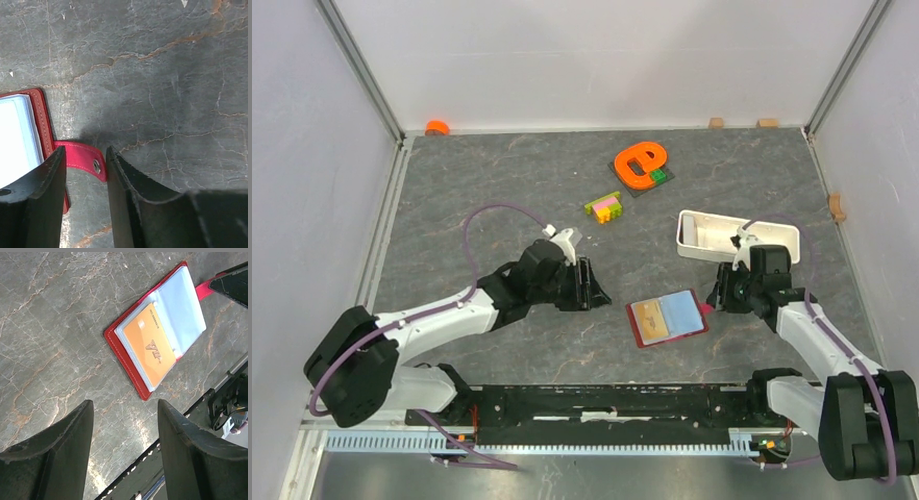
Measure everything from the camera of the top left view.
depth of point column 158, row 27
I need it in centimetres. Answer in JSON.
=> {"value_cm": 13.6}
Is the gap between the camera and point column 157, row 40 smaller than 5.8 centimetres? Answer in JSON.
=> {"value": false}
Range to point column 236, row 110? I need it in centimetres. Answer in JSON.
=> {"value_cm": 14.3}
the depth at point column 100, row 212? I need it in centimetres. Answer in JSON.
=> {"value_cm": 17.7}
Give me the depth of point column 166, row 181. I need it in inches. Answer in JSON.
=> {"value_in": 6.4}
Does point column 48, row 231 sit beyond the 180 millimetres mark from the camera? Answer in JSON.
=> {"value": false}
